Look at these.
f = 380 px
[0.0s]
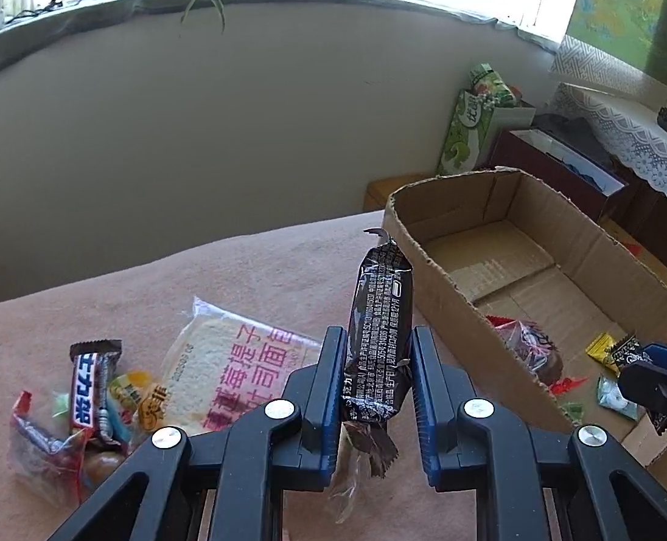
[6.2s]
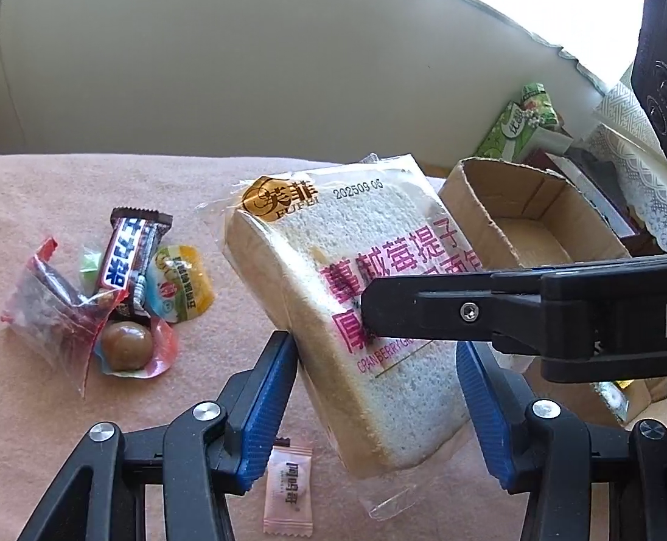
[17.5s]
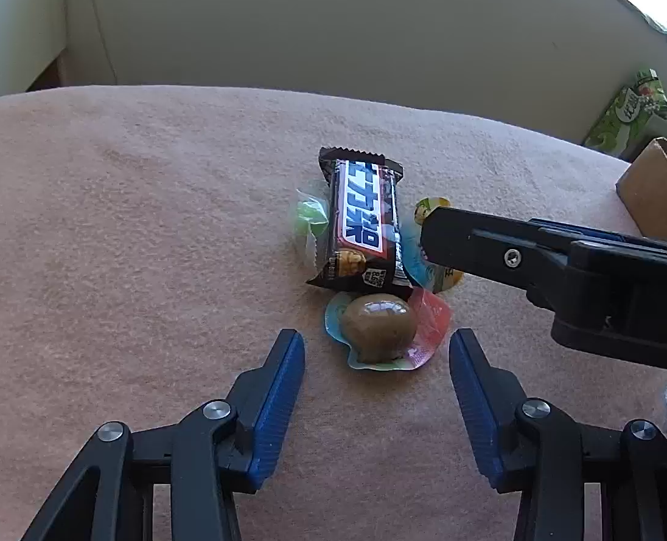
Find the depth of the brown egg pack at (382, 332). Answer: 12.3 centimetres
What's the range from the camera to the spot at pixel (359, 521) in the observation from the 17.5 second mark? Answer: 9.7 centimetres
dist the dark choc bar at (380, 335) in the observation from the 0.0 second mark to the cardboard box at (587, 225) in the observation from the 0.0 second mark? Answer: 27.2 centimetres
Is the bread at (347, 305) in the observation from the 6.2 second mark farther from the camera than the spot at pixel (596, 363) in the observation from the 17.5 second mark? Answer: no
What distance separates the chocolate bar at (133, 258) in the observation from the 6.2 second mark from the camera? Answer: 18.1 centimetres
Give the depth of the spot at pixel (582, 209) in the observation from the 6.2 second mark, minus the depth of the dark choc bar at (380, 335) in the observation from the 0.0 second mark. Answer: 21.2 centimetres
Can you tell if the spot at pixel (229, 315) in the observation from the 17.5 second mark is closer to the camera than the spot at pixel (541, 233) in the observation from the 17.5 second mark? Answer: no
